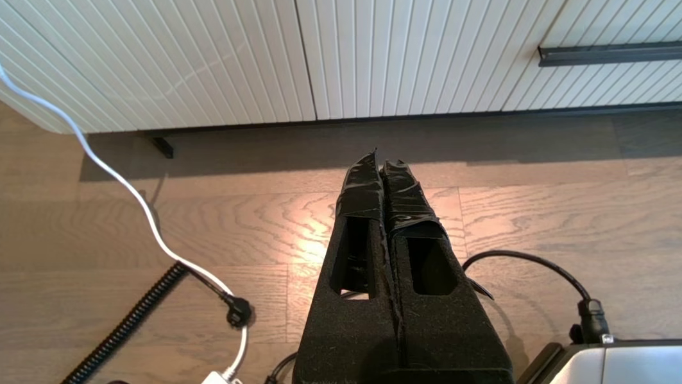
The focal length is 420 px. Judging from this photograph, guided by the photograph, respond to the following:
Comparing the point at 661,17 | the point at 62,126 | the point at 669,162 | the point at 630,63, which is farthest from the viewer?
the point at 669,162

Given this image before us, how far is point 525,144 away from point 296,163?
0.437 metres

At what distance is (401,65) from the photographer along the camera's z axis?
574mm

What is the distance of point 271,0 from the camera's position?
45.9 centimetres

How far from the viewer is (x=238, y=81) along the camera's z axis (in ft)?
1.940

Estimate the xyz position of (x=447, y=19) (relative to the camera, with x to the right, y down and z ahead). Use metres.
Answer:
(0.124, -0.202, 0.497)

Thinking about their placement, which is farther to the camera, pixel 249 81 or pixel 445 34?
pixel 249 81

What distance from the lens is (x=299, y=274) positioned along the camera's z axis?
74.4cm

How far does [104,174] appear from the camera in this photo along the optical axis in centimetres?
82.4

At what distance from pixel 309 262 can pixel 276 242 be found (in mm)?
72

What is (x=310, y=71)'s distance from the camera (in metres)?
0.577

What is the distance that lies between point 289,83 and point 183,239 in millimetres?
368

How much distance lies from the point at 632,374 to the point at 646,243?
0.383 metres

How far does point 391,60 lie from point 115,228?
1.943ft

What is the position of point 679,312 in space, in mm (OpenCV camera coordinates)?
(552, 196, 689)

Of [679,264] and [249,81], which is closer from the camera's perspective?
[249,81]

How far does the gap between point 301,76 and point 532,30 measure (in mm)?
300

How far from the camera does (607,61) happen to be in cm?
55.0

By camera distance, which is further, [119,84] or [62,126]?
[62,126]

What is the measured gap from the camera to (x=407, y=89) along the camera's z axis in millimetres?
627

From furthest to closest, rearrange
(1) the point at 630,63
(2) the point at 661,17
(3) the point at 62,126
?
(3) the point at 62,126, (1) the point at 630,63, (2) the point at 661,17

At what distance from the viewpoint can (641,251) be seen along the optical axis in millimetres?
726

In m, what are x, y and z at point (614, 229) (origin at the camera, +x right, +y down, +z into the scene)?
(0.479, 0.066, 0.742)
